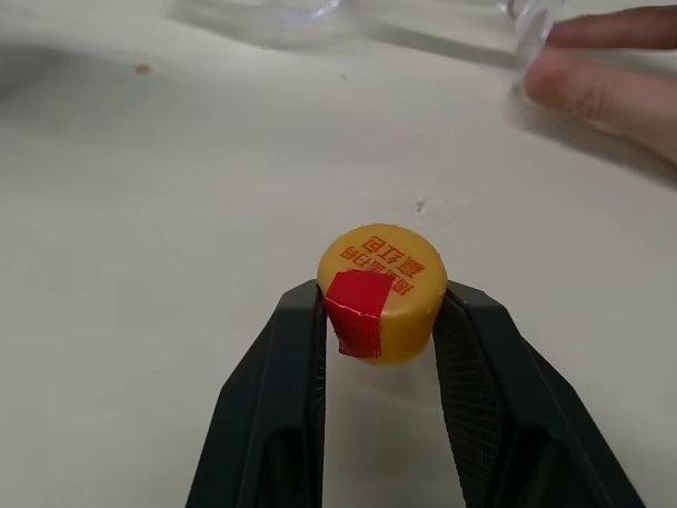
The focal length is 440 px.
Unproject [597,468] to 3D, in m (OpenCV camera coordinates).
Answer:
(0.034, 0.028, 0.057)

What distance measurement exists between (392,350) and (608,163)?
0.15 metres

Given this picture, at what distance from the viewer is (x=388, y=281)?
86mm

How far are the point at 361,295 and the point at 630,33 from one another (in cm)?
19.7

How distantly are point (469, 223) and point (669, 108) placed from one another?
75mm

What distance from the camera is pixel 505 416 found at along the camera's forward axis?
2.44 inches

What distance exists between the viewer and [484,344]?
2.79 inches

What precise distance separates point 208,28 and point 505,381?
22.9 centimetres

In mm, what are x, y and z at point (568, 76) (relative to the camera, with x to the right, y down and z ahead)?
(82, -63, 155)

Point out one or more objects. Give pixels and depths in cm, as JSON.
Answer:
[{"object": "yellow cap", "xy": [382, 286], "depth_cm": 8.5}]

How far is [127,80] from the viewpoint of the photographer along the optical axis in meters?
0.20

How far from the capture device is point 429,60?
0.22m

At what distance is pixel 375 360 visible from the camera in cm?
9.2

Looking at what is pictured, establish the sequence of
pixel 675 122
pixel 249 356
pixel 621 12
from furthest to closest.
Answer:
pixel 621 12 → pixel 675 122 → pixel 249 356

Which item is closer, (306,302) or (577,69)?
(306,302)

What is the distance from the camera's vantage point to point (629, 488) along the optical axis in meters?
0.06

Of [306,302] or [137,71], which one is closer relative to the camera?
[306,302]

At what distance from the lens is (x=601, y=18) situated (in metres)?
0.20
